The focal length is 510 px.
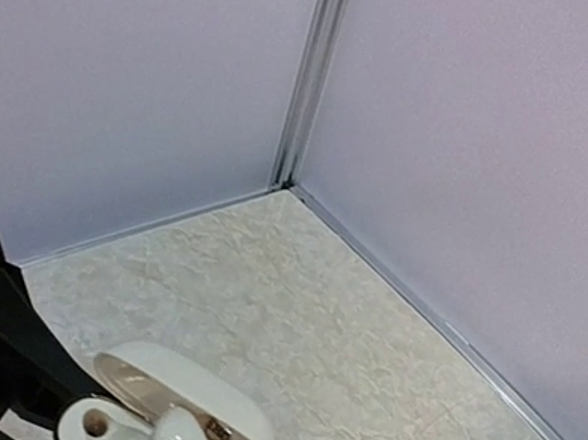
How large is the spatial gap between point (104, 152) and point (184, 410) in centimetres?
56.5

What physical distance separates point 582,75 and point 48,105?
1.923 feet

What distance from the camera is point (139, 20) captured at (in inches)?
21.23

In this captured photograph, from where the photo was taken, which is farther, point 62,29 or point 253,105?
point 253,105

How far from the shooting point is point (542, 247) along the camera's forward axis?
0.560 metres

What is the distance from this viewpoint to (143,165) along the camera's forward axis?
0.676m

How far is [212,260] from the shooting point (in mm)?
665

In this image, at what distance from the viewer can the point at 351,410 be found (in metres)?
0.533

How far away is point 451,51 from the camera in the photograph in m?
0.589

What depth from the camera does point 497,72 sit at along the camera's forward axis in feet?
1.809

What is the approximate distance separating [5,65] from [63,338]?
0.303 meters

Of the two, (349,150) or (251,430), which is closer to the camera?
(251,430)

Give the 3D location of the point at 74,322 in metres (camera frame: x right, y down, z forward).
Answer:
(-0.245, 0.114, 0.530)

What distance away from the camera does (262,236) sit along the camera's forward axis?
0.728m

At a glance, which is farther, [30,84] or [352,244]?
[352,244]

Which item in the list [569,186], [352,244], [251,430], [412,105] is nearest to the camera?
[251,430]

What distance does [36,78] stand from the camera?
496mm

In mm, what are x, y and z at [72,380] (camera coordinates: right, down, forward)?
(-64, 46, 134)

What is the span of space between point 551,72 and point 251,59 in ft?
1.286

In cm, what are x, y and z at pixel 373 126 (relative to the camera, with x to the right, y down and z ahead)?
(11.3, -13.2, 71.5)

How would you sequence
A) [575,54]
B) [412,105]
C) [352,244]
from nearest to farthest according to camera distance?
[575,54]
[412,105]
[352,244]

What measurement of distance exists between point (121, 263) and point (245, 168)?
11.10 inches

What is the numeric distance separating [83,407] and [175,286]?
1.653 feet
